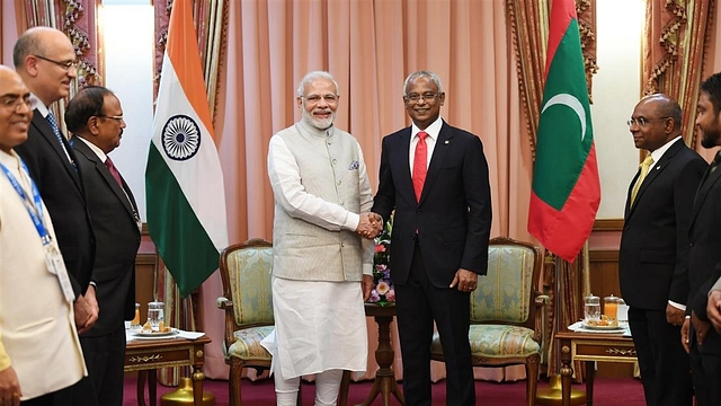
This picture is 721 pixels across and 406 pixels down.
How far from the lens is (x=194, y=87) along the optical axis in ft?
19.2

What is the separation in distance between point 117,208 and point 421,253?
4.96 ft

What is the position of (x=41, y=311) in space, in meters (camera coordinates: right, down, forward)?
(-0.88, 0.30, 2.56)

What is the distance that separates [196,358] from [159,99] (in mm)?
1731

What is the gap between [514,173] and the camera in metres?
6.27

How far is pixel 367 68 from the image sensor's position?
627 centimetres

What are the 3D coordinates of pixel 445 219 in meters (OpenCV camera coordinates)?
(0.41, 0.08, 4.55)

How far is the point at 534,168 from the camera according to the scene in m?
5.88

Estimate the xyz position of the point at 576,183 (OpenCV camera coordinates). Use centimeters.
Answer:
(131, -12, 568)

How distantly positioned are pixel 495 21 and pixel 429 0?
0.46 metres

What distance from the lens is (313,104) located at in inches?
179

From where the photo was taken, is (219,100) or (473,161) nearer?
(473,161)

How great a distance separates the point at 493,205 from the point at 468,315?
1.72m

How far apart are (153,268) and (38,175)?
3.60m

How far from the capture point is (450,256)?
4.52 meters

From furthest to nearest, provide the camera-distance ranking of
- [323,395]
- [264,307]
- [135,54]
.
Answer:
[135,54]
[264,307]
[323,395]

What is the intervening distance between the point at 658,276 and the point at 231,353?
225 centimetres

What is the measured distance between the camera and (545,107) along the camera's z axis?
580cm

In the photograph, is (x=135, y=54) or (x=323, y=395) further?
(x=135, y=54)

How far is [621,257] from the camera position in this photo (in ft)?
14.0

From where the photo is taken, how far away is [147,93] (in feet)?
21.3

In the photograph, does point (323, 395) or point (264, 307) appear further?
point (264, 307)

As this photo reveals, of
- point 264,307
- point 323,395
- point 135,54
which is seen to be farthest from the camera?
point 135,54
